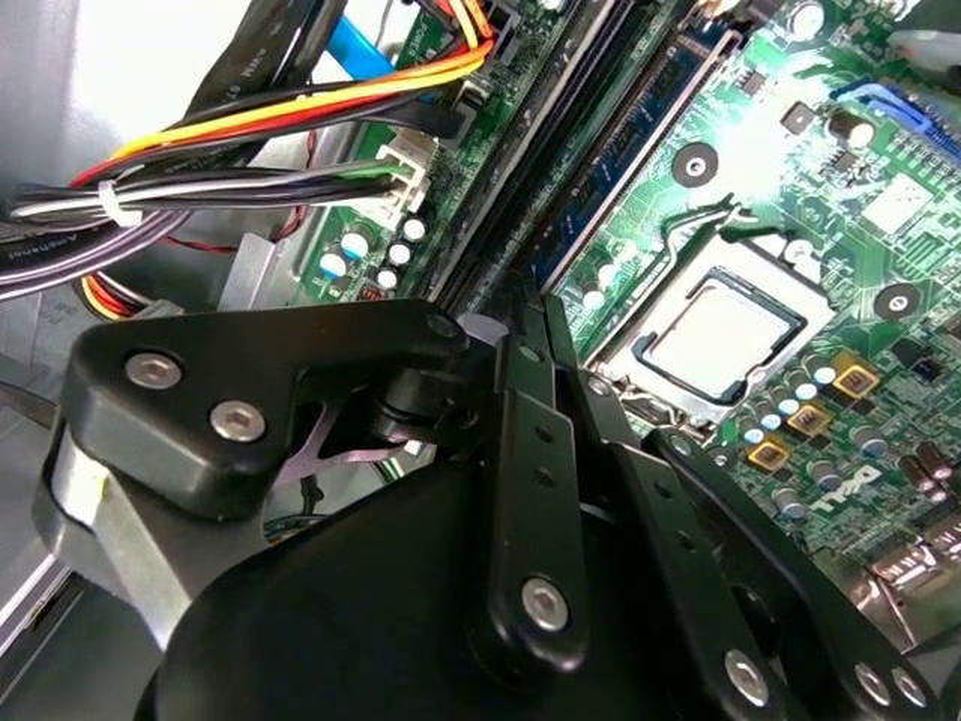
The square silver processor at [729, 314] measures 2.2 inches across.
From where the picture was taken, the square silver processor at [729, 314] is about 6.8 inches away.
